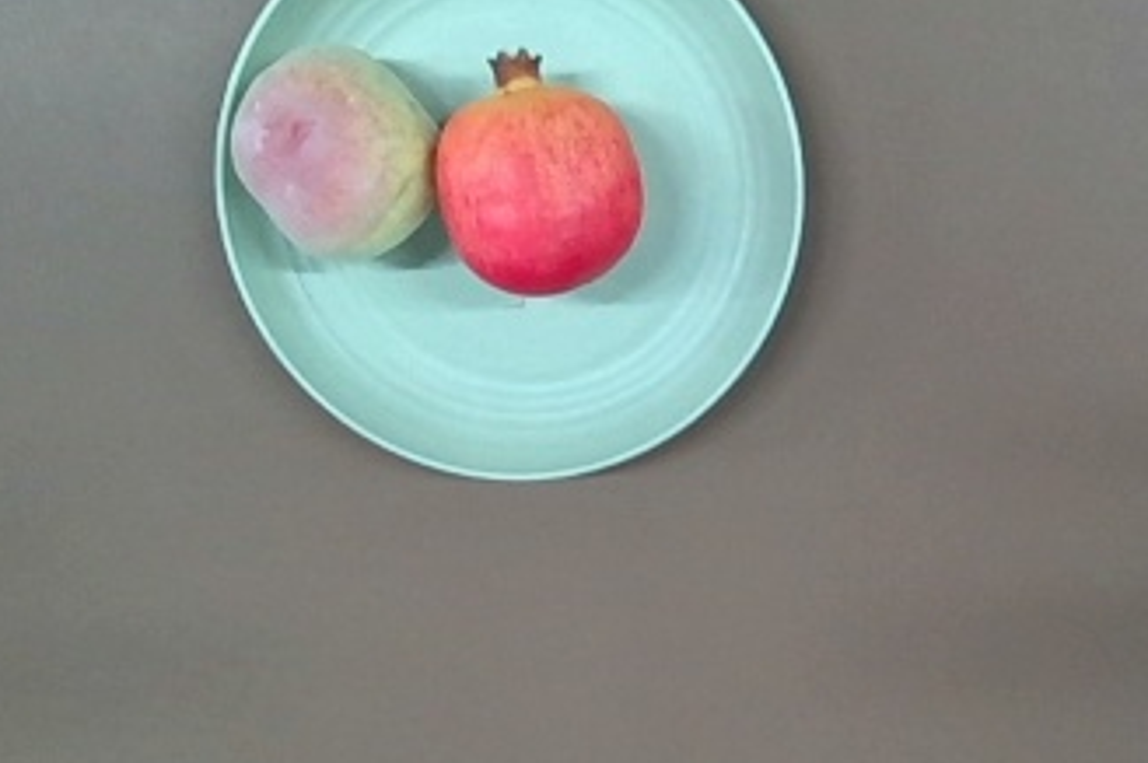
(1) Based on the image, is the pomegranate @ x=537, y=159 more than 0.04 m across? Return JSON.
Solution: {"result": true}
(2) With respect to the picture, does the green plate @ x=474, y=383 head down or up to reach the pomegranate @ x=537, y=159? Return JSON.
Solution: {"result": "up"}
